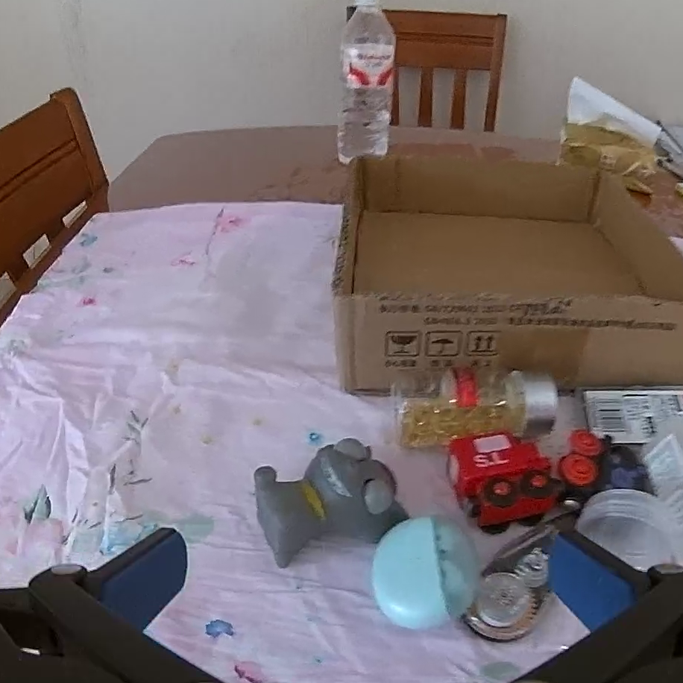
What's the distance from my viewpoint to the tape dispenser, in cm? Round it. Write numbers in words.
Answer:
Twenty-five centimetres
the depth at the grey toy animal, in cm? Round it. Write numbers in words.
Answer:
Twenty-six centimetres
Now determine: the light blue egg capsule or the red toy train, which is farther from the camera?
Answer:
The red toy train
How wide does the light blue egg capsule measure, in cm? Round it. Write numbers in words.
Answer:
Five centimetres
